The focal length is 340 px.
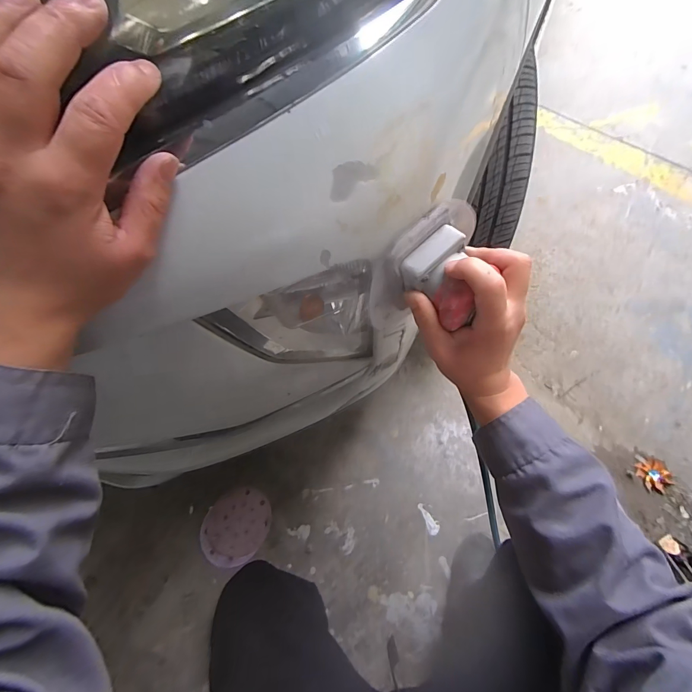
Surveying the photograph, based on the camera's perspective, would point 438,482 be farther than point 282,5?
Yes

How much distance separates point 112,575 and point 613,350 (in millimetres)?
1439

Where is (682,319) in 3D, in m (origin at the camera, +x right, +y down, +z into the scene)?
(1.029, -0.081, 1.041)

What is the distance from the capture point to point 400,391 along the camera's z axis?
3.048 feet

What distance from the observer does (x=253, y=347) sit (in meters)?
0.41

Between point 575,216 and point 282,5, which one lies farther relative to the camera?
point 575,216

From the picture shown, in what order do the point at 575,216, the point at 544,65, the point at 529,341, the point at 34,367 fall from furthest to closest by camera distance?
the point at 544,65 > the point at 575,216 > the point at 529,341 > the point at 34,367

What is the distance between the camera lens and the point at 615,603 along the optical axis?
0.25 meters

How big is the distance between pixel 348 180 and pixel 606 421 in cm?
103.5

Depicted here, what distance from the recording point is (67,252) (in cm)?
18.7

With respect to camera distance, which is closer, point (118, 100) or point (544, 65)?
point (118, 100)

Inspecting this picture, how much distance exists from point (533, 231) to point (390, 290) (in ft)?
4.26

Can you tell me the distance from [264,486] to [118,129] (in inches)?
32.61

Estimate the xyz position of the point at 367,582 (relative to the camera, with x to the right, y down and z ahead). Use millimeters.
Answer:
(48, 520, 749)

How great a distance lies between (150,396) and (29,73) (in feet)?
1.00

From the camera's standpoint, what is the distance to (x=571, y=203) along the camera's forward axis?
1.27 metres

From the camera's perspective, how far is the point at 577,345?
1.04 meters

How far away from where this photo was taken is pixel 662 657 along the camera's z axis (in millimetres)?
229

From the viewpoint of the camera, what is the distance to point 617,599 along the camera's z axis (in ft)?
0.82

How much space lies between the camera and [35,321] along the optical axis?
20.1 centimetres

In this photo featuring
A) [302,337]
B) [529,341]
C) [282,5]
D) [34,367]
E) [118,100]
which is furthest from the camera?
[529,341]

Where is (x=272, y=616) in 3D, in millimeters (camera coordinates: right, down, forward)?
(-130, 482, 605)

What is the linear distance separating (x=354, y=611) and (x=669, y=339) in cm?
115.5
